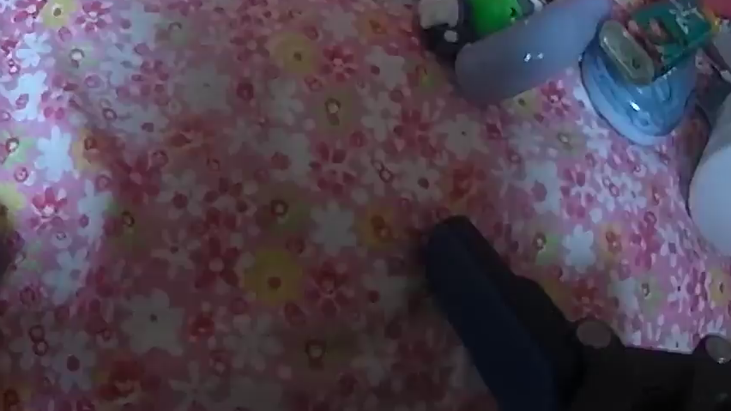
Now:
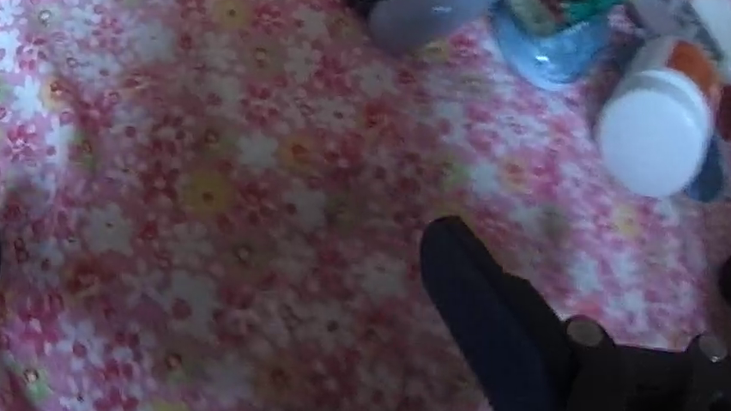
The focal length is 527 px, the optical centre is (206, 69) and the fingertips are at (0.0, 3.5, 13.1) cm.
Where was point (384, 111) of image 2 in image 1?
[473, 175]
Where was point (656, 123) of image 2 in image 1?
out of view
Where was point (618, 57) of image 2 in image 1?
[702, 103]
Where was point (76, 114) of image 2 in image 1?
[115, 179]
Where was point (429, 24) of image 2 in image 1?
[521, 72]
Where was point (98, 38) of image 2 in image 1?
[139, 84]
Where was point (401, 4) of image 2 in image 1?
[489, 49]
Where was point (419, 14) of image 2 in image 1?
[509, 60]
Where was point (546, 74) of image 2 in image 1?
[638, 125]
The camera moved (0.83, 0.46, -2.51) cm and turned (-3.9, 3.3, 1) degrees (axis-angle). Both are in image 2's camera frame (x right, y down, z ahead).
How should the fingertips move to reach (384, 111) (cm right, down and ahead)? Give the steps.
Same point in image 1: (473, 175)
Lens distortion: too large to triangulate
Estimated depth ≈ 14.6 cm
Right of the camera ≈ 5.2 cm
Down from the camera ≈ 1.2 cm
From the fingertips = (right, down, depth) - fingertips = (5.2, 1.2, 14.6) - (0.0, 3.5, 13.1) = (5.2, -2.3, 1.5) cm
If I closed now, would that point be between the fingertips? no
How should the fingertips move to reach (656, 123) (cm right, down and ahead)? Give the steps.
Same point in image 1: out of view, so can't triangulate
Estimated depth ≈ 11.6 cm
Right of the camera ≈ 13.7 cm
Down from the camera ≈ 1.6 cm
From the fingertips = (right, down, depth) - fingertips = (13.7, 1.6, 11.6) - (0.0, 3.5, 13.1) = (13.7, -1.9, -1.5) cm
If I closed now, would that point be between the fingertips? no
